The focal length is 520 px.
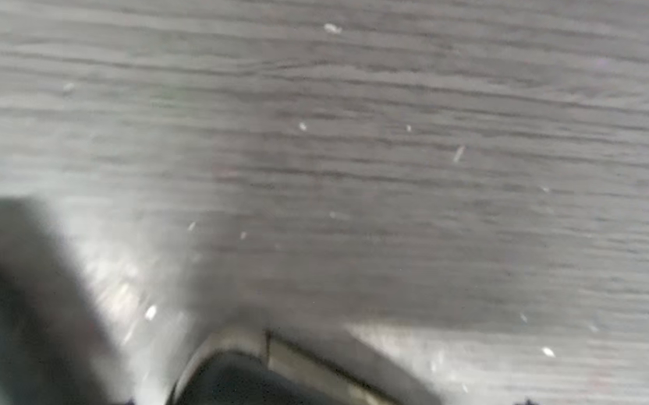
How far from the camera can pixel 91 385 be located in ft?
0.395

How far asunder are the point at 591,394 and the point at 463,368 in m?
0.032

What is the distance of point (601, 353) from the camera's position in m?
0.124

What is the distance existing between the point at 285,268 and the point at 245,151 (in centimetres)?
2.5

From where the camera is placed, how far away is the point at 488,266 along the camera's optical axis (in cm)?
11.6

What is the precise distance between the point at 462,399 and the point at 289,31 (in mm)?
87

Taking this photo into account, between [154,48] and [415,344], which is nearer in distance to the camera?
[154,48]

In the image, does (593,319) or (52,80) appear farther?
(593,319)

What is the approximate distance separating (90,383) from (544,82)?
0.369ft

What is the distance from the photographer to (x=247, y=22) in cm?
9.8

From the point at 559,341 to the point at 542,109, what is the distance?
0.167 feet

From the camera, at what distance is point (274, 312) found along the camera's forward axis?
0.117 m

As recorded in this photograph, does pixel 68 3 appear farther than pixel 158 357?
No

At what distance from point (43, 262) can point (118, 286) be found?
1.5cm

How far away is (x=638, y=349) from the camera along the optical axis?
124 millimetres

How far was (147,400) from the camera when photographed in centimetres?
12.2

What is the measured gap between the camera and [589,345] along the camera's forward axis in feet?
0.404

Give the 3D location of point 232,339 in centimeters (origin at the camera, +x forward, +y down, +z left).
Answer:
(11.4, 2.6, 1.9)

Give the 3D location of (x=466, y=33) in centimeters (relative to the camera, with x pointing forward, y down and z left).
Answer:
(10.0, -3.1, -2.8)

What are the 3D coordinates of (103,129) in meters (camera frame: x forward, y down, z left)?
(0.103, -0.014, 0.043)

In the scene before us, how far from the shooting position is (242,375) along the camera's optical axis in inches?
4.16
